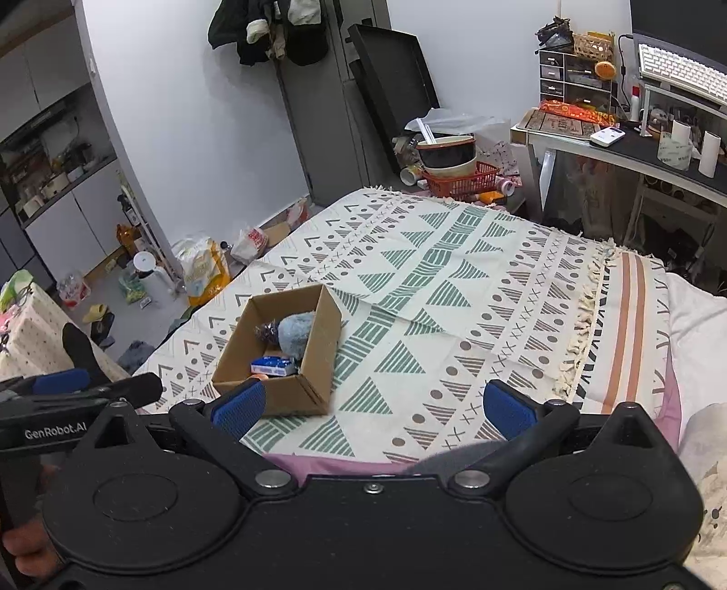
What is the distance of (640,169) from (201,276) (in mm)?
1606

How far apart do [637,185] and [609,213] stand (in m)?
0.14

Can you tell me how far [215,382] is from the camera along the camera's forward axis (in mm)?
446

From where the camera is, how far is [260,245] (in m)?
1.63

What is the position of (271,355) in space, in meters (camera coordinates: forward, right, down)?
(0.578, -0.180, 0.099)

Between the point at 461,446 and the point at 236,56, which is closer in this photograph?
the point at 461,446

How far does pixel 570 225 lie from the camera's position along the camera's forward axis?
985 mm

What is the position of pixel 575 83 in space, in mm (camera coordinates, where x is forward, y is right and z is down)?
(670, 558, -598)

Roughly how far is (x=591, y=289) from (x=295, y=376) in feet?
1.74

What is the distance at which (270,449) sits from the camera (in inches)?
16.79

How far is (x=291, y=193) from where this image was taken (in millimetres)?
1879

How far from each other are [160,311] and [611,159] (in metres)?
1.89

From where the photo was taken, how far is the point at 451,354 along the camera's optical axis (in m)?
0.51

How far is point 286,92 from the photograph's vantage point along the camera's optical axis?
5.093 ft

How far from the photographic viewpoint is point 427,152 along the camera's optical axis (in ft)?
2.70

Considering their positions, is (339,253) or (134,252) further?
(134,252)

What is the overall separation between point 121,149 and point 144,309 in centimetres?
86.1

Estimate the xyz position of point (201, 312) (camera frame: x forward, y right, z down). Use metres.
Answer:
(0.712, -0.394, 0.030)

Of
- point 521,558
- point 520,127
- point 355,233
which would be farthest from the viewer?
point 355,233

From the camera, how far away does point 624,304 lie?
487 mm

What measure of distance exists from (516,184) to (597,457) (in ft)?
3.30

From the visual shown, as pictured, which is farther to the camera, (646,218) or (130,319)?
(130,319)

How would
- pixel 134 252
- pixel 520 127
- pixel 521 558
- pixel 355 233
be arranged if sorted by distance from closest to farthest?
pixel 521 558 → pixel 520 127 → pixel 355 233 → pixel 134 252
